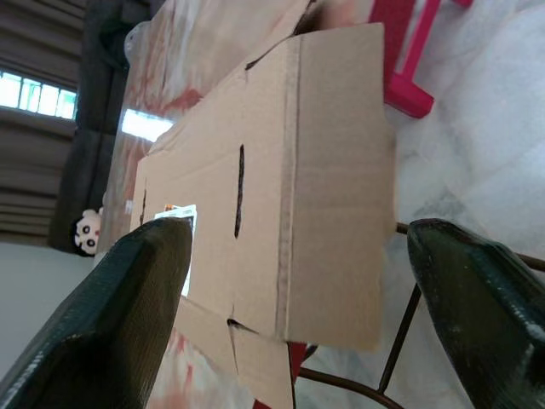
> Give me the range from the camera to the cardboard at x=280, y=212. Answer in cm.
11.4
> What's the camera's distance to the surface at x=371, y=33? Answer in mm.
110
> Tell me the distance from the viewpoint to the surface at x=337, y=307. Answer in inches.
4.1
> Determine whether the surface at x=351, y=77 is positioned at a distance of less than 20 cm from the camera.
yes
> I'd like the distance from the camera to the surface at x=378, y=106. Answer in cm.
10.9
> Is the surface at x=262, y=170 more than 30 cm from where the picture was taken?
no
